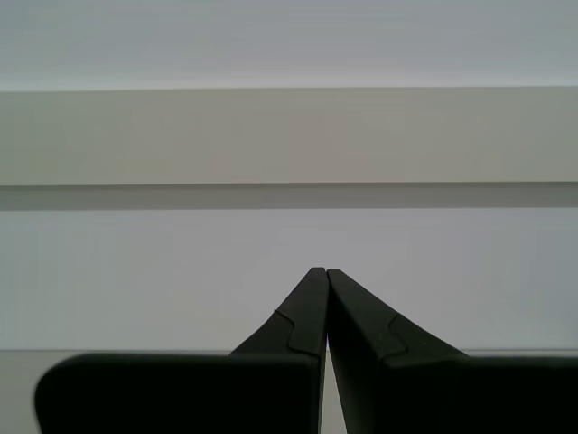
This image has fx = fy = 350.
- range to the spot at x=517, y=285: 443 millimetres.
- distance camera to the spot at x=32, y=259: 440 millimetres.
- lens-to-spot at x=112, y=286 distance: 441 millimetres.
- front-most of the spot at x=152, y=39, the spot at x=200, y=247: The spot at x=152, y=39.
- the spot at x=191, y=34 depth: 341 millimetres.
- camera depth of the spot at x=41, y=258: 436 millimetres.
